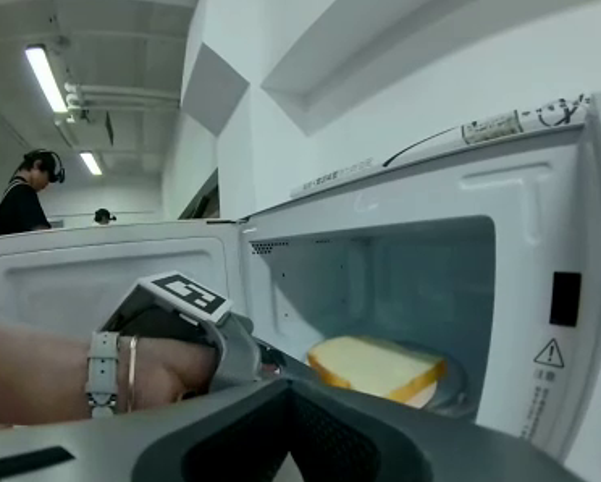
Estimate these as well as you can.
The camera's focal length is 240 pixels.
is the bread at (375,367) behind the white plate at (424,395) depth-wise yes
Out of pixel (162,130) and pixel (252,304), which is closer in? pixel (252,304)
From where this photo was taken, how far away is pixel (147,261) (cm)? Leave out the unit. 26.6
Which is closest to the camera between pixel (346,327) and pixel (113,160)? pixel (346,327)
How far is it from the bread at (375,367) over to pixel (346,327) (cm)? Leave out the unit. 21.0
